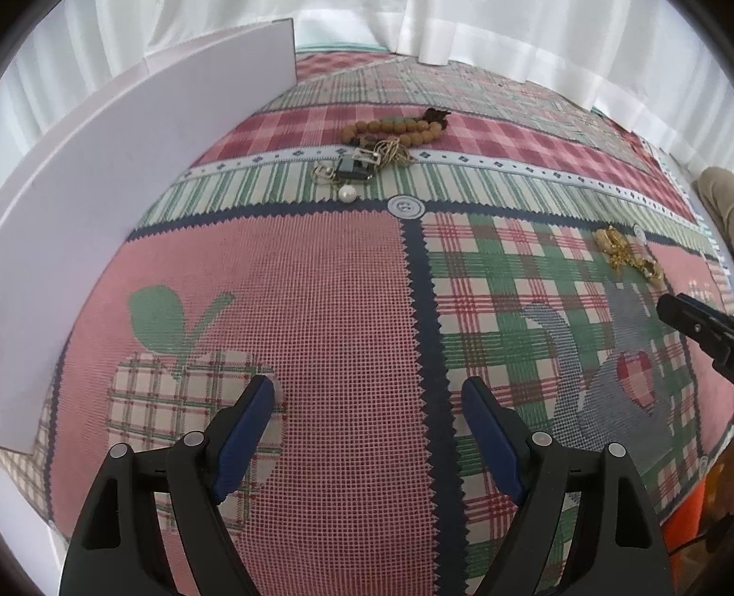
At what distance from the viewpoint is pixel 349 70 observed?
32.0 centimetres

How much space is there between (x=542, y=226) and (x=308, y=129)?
0.680 feet

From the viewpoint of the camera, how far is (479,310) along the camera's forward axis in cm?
13.9

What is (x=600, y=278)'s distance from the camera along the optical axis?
0.155 metres

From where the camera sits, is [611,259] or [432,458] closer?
[432,458]

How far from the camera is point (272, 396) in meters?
0.111

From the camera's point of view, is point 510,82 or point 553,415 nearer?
point 553,415

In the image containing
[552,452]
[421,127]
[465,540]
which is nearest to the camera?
[552,452]

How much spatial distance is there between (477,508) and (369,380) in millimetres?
75

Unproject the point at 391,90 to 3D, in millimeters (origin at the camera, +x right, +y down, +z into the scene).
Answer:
(29, -248, 278)

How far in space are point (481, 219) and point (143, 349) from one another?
0.714ft

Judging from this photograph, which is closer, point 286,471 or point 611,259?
point 286,471

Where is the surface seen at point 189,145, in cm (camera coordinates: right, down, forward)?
(-15.2, -13.3, 18.8)

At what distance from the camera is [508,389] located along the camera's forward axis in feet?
0.390

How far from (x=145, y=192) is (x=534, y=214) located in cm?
29.6

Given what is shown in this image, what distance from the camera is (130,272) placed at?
145mm

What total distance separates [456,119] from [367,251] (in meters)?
0.206

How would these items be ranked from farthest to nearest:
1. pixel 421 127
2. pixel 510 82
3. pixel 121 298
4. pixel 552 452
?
pixel 510 82
pixel 421 127
pixel 121 298
pixel 552 452

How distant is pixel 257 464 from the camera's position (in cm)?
9.8

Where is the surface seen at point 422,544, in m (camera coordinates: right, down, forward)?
(0.022, 0.098, 0.082)

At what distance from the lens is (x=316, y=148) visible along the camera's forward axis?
20.3 cm

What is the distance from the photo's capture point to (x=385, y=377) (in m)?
0.121

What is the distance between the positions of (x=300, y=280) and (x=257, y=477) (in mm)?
97
